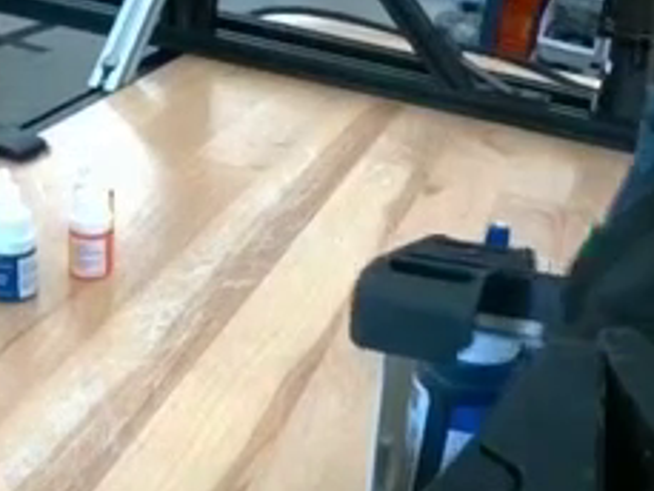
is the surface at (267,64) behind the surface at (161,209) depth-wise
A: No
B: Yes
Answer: B
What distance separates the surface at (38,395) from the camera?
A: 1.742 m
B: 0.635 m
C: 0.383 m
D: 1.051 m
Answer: C
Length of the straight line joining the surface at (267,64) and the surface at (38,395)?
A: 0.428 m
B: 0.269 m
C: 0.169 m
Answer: A
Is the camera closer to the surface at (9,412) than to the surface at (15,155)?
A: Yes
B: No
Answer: A
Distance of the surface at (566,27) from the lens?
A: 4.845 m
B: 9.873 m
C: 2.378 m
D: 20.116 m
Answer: C
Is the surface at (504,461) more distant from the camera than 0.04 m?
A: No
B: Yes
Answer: B
